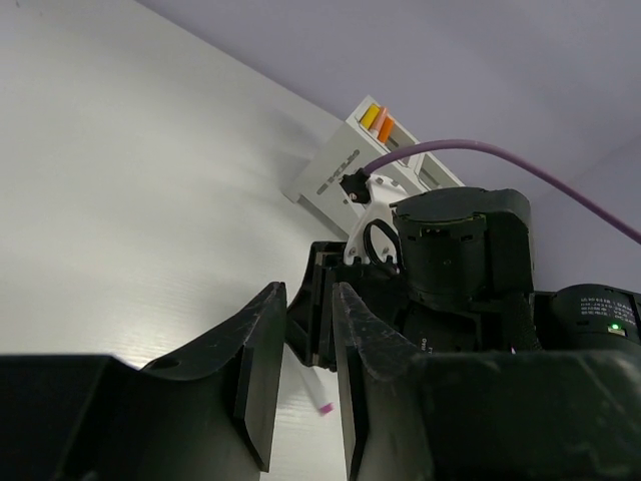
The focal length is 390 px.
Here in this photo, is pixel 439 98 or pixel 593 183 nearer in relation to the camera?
pixel 439 98

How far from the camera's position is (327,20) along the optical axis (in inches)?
22.63

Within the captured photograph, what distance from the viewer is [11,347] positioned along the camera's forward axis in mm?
251

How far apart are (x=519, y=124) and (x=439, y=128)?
15.5cm

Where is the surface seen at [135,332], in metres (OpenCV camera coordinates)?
(-0.145, 0.067, 0.302)

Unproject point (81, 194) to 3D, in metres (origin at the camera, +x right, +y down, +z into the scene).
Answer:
(-0.208, -0.044, 0.335)

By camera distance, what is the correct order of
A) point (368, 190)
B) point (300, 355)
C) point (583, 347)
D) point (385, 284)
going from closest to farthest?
point (583, 347) → point (385, 284) → point (368, 190) → point (300, 355)

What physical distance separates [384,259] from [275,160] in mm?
292

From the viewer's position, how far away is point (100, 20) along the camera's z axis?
466 mm

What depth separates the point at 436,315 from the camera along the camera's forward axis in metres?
0.23

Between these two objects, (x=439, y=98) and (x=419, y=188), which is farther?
(x=439, y=98)

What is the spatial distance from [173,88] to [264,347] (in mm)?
467

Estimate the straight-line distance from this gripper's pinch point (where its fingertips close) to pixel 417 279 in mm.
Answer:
91

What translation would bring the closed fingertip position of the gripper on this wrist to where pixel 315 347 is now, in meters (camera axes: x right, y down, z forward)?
(0.000, 0.062, 0.155)

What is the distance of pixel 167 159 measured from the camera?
41.2 centimetres

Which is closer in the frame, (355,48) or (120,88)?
(120,88)

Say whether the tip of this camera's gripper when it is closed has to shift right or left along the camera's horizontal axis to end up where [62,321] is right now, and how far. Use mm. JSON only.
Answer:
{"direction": "left", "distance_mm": 180}

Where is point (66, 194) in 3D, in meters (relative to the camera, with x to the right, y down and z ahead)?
(-0.216, -0.043, 0.327)

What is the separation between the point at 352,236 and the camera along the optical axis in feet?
0.94

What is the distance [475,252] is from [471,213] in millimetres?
20

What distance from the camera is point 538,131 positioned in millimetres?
759

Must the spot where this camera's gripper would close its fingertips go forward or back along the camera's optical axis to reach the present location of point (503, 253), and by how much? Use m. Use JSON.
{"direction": "forward", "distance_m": 0.050}

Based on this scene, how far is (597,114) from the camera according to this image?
73.4cm

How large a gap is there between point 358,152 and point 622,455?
0.42 metres

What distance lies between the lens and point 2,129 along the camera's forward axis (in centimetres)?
32.4

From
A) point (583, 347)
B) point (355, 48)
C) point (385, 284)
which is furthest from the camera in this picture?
point (355, 48)

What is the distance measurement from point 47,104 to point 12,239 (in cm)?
15.2
